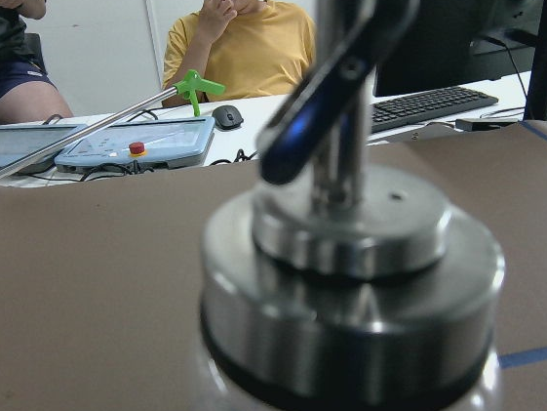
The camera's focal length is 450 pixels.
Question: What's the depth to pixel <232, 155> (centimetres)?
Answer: ~92 centimetres

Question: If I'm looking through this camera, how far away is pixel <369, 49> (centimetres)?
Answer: ~14 centimetres

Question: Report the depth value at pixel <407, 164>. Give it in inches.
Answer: ~23 inches

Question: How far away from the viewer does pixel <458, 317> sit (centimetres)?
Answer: ~15 centimetres

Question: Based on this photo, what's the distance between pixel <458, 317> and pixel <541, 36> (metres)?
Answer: ~0.76 metres

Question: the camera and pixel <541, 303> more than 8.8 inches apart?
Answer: Yep

